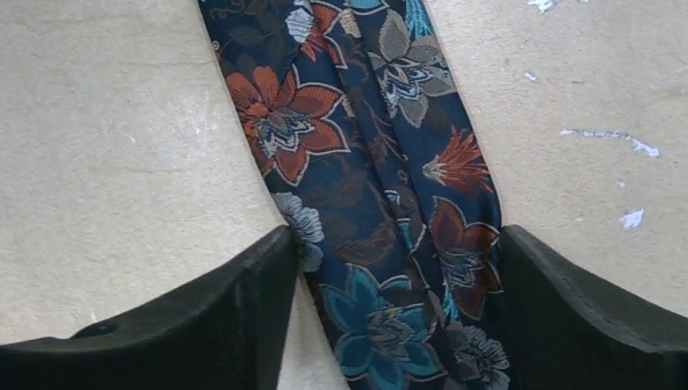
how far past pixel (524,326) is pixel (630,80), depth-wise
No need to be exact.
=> 23 millimeters
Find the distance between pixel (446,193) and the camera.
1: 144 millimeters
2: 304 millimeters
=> 1: 144 millimeters
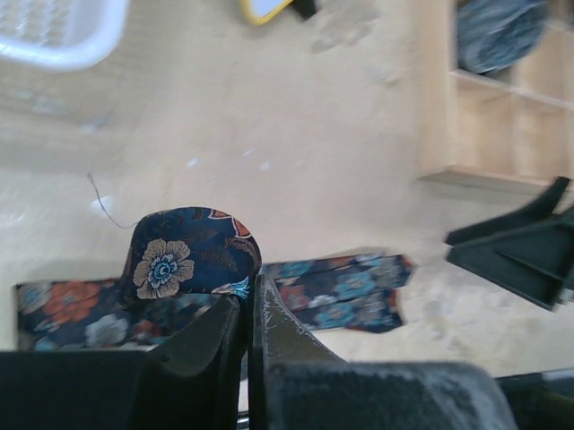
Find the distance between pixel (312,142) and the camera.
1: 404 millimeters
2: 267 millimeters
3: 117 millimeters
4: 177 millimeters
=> 1: 404 millimeters
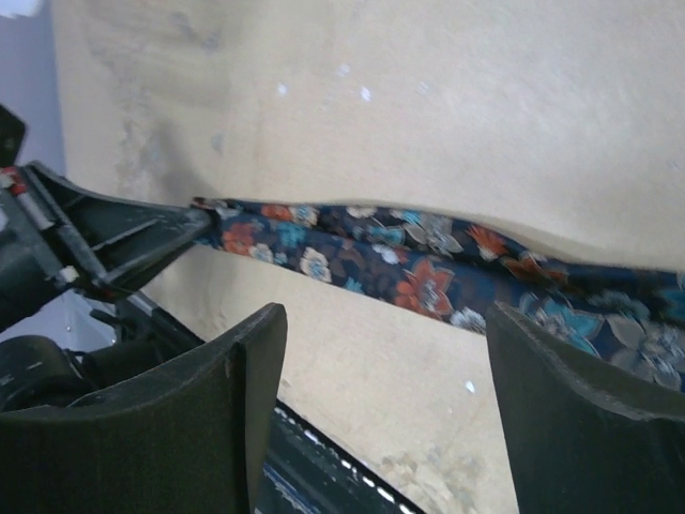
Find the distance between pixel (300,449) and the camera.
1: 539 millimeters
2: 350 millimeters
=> 2: 350 millimeters
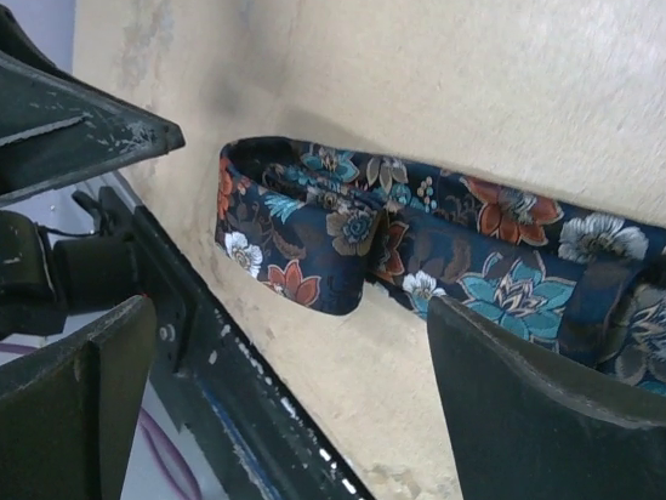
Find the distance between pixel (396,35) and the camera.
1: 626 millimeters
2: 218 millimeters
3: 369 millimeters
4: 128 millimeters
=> 2: 218 millimeters
